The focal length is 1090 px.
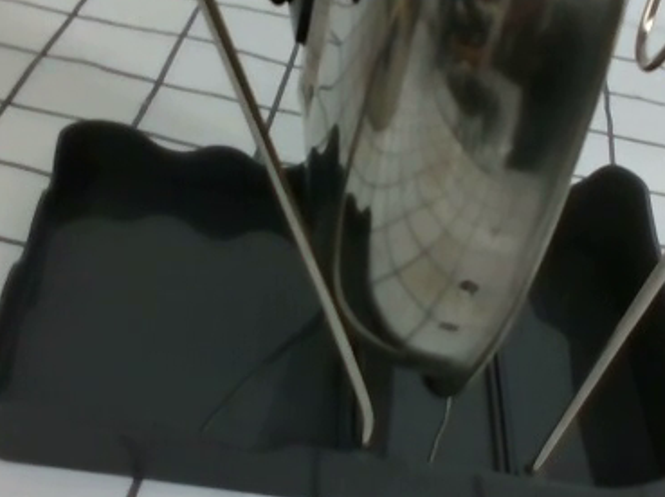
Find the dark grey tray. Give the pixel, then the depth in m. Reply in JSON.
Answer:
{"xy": [145, 301], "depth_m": 0.354}

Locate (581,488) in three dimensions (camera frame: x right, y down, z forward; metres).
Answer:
(0.068, 0.065, 0.292)

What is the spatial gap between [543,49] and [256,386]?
187 mm

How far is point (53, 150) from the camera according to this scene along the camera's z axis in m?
0.411

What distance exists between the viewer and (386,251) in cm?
22.0

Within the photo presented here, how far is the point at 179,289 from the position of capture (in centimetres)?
36.2

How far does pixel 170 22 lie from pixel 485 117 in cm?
34.2

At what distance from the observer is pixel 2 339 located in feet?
1.048

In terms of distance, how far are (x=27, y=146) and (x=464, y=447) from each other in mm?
198

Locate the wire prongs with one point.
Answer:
[271,157]

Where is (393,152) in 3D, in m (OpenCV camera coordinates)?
(0.011, -0.018, 0.203)

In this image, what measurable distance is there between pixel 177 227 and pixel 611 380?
6.21 inches

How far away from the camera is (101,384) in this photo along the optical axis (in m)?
0.324

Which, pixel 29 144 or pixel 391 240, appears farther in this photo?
pixel 29 144

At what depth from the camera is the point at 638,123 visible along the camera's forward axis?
511 millimetres

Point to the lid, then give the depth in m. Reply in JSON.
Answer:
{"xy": [476, 123], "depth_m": 0.185}

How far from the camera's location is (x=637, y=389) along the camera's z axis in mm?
356

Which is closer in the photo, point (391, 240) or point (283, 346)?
point (391, 240)

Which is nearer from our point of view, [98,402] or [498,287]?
[498,287]

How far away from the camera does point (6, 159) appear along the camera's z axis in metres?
0.401
